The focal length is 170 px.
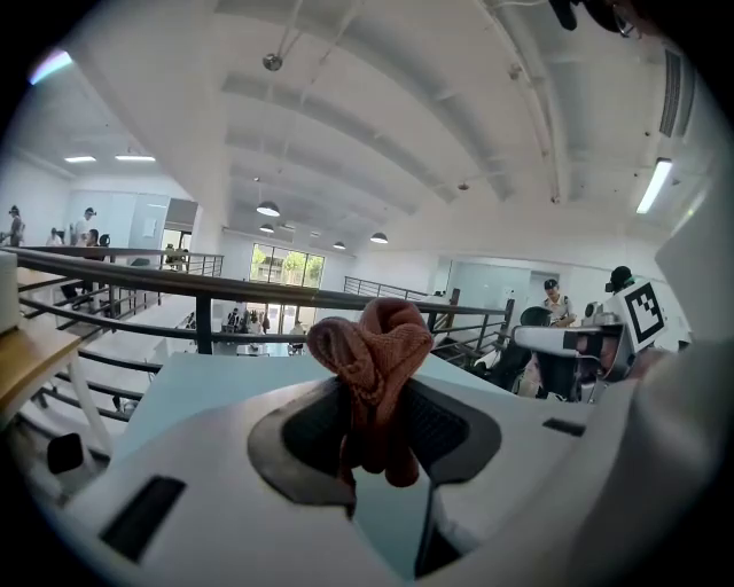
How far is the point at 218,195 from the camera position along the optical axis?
11.491 ft

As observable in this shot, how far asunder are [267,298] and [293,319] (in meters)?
7.219

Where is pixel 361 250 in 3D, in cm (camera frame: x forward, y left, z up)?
(697.2, 30.1, 173.3)

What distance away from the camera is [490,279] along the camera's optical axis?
5.217 metres

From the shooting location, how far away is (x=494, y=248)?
373.3 centimetres

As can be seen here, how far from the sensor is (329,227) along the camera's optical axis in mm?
6691

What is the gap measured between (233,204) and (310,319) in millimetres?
5490

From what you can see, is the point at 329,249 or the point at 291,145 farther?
the point at 329,249

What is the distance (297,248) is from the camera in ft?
21.176

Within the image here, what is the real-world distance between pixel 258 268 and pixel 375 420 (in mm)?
7382

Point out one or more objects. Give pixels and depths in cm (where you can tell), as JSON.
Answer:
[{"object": "cloth", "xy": [376, 344], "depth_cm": 8.4}, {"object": "railing", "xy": [138, 275]}]

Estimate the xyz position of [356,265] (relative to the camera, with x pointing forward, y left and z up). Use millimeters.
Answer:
(7059, 538, 1130)

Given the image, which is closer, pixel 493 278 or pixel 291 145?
pixel 291 145

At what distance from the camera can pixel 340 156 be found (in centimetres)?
335.2

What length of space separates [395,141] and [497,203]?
3009mm

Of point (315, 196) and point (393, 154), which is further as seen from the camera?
point (315, 196)

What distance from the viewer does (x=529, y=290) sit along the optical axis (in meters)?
4.365

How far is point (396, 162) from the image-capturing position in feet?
10.045
